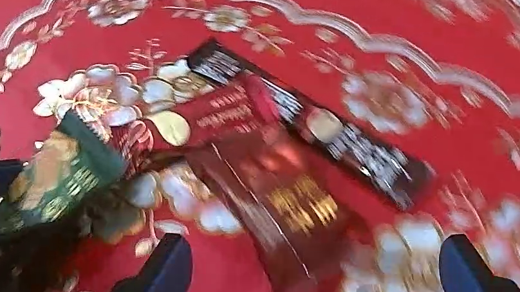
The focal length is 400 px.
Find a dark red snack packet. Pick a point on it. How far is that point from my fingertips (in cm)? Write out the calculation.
Where the fingertips would meet: at (318, 240), depth ≈ 12.9 cm
Dark red snack packet: at (303, 230), depth ≈ 14.7 cm
Ahead = object depth - fingertip depth = 14.7 - 12.9 = 1.8 cm
Right of the fingertips ≈ -0.6 cm
Down from the fingertips ≈ 0.1 cm
Total distance = √(ahead² + right² + down²) = √(1.8² + (-0.6)² + 0.1²) = 1.9 cm
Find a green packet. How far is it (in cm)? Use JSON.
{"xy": [74, 163], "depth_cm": 15.5}
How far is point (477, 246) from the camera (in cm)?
17.3
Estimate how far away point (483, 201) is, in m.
0.188
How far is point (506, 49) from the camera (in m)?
0.263
